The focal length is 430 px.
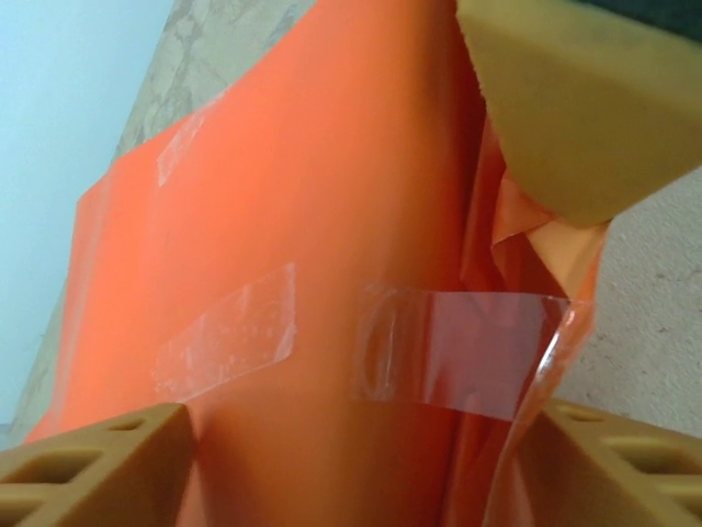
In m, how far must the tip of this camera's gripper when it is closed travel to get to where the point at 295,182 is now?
0.055

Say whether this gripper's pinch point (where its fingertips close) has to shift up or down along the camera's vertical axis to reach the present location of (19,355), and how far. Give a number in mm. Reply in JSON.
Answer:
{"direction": "down", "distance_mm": 57}

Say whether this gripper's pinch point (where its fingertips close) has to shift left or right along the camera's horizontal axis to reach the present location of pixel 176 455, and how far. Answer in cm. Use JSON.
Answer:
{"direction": "left", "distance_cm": 3.4}

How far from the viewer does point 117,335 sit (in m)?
0.145

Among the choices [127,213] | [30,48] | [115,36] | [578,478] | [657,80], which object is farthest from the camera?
[115,36]

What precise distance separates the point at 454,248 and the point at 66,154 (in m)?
0.425

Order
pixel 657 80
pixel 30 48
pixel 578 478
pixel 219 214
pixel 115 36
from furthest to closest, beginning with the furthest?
pixel 115 36, pixel 30 48, pixel 219 214, pixel 578 478, pixel 657 80

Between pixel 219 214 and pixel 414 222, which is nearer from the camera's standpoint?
pixel 414 222

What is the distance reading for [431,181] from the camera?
8.3 centimetres

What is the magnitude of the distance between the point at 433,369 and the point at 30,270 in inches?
17.30

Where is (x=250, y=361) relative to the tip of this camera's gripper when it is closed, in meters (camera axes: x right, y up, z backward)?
(-0.022, 0.012, -0.001)

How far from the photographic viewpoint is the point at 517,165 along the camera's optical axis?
2.67 inches

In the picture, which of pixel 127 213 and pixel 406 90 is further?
pixel 127 213

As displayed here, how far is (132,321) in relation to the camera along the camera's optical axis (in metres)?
0.141

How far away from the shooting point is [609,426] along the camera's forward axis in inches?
2.93

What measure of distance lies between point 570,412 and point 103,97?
0.459 metres

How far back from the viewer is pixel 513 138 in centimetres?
6.2

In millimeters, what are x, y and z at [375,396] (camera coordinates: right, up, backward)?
(6, -27, -86)

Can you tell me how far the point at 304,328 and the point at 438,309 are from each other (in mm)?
28

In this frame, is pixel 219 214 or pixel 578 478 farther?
pixel 219 214

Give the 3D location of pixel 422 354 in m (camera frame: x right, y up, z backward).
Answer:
(0.016, -0.019, -0.089)

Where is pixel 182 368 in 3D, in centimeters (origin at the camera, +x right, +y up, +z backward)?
(-4.4, -2.9, -11.4)

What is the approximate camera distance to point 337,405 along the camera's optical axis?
0.267ft

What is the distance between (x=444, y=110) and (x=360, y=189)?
0.023m

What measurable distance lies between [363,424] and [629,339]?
3.39 inches

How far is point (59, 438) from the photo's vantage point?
0.245ft

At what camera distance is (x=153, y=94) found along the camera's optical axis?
373mm
